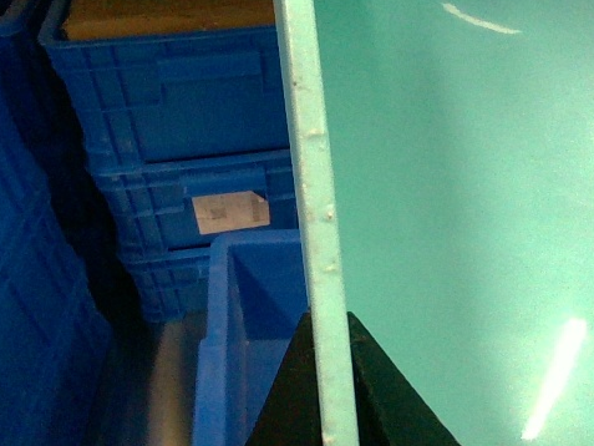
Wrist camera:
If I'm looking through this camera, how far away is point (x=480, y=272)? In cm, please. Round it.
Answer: About 16 cm from the camera.
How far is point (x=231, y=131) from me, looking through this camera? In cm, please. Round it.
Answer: The camera is 57 cm from point (x=231, y=131).
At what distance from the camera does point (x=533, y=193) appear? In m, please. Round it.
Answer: Depth: 0.17 m.
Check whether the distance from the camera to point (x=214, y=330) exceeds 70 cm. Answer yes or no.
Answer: no
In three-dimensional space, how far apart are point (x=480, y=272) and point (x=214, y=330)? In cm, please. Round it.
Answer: About 29 cm, straight-line.
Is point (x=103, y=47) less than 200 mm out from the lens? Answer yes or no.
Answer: no
